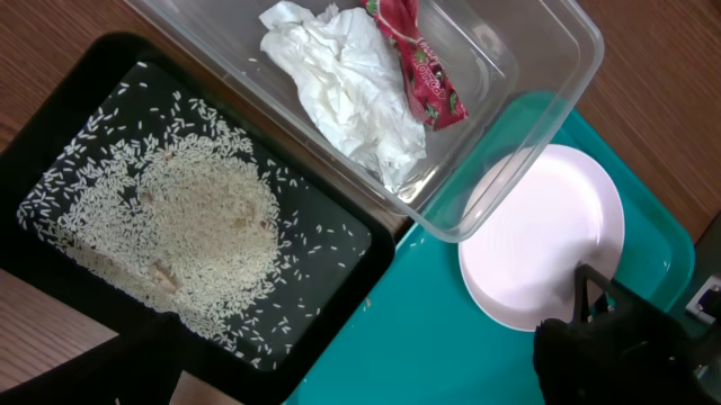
Input: pointing at the red snack wrapper at [434, 101]: required horizontal and vertical move
Reply in plain English.
Output: Needs 5.7 cm to the right and 1.7 cm up to point at the red snack wrapper at [434, 101].
Input: What's the spacing between the jaw tips and the large teal tray at [419, 352]? Tell me briefly.
Output: Estimated at 30.1 cm.
Input: What lateral offset do the fingertips have to make up to be aligned with the plate at [554, 228]? Answer in a sentence.
Output: My estimate is 20.0 cm to the right.
Input: How far forward, along the gripper's axis, is the black tray at [30, 259] from the tips of the jaws? Tell me briefly.
Output: About 16.5 cm.
Input: The black tray at [30, 259], left of the hand or right of it? Answer in a sentence.
Output: I'd say left.
